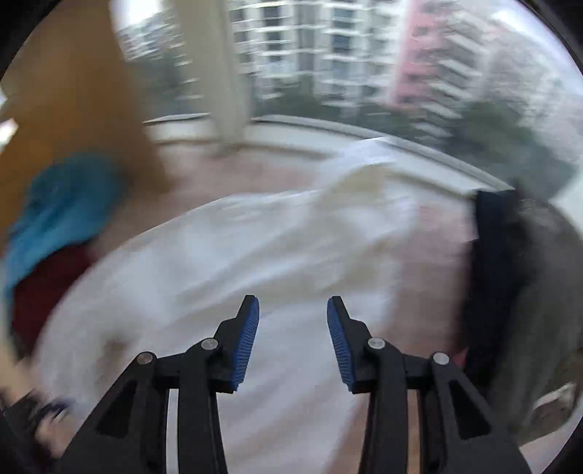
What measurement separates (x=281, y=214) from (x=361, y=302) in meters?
0.109

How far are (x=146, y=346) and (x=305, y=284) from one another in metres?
0.165

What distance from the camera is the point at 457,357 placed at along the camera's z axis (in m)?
0.152

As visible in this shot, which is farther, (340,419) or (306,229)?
(306,229)

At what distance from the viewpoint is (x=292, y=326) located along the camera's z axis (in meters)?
0.176

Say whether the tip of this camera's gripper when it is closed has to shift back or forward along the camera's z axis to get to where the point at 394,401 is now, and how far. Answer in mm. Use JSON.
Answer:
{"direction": "back", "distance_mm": 81}

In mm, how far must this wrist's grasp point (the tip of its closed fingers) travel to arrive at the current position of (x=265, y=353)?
68

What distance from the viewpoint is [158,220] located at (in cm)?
27.2

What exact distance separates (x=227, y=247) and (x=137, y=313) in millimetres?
116

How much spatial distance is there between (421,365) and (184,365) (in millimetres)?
86

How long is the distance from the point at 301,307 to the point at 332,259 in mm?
49

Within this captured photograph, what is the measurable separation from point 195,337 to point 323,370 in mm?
110

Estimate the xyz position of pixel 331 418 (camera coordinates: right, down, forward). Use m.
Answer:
(0.032, 0.140, 0.139)

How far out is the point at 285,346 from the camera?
0.167 m

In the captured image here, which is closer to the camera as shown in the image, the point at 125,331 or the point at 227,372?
the point at 227,372

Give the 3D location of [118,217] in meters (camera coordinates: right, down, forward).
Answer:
(-0.270, -0.040, 0.275)

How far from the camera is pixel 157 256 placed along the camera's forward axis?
0.669 feet

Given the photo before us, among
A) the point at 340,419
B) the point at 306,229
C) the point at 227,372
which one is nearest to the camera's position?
the point at 227,372

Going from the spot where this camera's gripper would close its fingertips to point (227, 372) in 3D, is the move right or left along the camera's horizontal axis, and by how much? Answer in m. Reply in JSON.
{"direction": "left", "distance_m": 0.024}

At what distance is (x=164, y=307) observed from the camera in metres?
0.179

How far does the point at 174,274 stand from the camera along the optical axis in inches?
7.64

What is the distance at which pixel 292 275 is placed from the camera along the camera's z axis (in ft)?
0.619

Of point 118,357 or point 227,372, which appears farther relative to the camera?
point 118,357

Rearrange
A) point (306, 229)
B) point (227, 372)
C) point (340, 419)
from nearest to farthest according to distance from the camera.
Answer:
point (227, 372) → point (340, 419) → point (306, 229)

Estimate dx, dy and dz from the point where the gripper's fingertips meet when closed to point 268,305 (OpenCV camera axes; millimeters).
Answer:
(-20, 15, 54)

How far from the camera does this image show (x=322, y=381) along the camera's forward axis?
0.501 feet

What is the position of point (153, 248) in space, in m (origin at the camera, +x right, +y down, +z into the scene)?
(-0.147, 0.005, 0.209)
